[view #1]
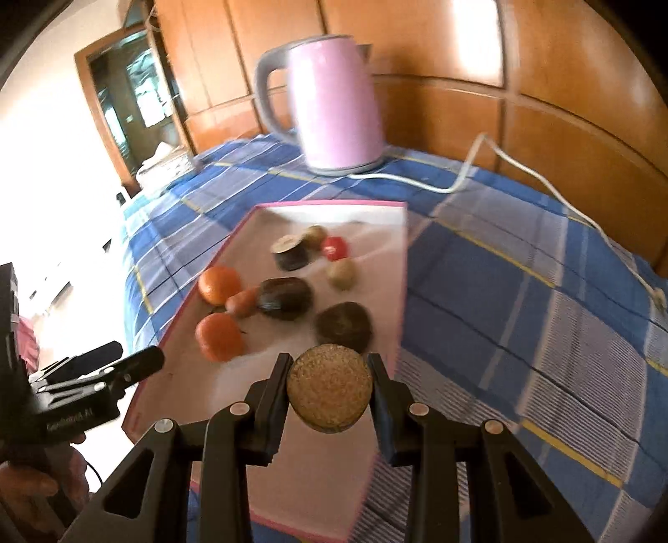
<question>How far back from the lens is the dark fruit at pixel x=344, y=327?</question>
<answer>170mm.</answer>
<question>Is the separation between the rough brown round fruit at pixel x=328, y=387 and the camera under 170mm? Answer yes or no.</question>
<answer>Yes.</answer>
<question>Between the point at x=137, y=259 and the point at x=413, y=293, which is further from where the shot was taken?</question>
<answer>The point at x=137, y=259.</answer>
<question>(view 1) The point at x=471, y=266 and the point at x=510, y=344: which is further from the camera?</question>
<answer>The point at x=471, y=266.</answer>
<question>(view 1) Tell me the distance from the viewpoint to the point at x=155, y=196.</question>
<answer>560mm.</answer>
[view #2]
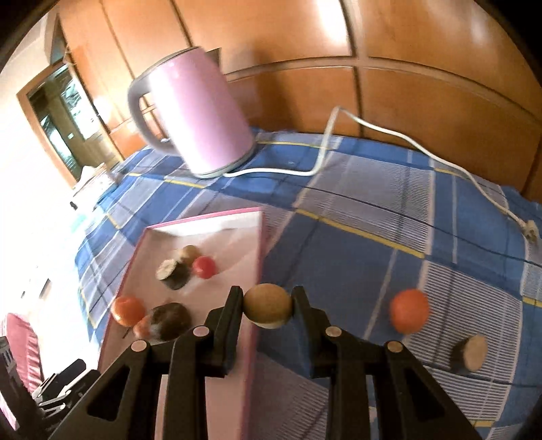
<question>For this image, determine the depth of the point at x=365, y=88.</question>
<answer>258mm.</answer>
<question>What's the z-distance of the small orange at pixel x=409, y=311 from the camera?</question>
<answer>124mm.</answer>
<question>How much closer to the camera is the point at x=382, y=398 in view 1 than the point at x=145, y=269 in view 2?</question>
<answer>171mm.</answer>
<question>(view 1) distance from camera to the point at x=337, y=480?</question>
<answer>125mm.</answer>
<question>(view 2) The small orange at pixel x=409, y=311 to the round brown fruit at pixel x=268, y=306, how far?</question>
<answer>111mm.</answer>
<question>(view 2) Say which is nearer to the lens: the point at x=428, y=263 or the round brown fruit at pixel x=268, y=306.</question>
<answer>The round brown fruit at pixel x=268, y=306.</answer>
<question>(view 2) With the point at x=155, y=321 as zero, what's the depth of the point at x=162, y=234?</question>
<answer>107mm.</answer>
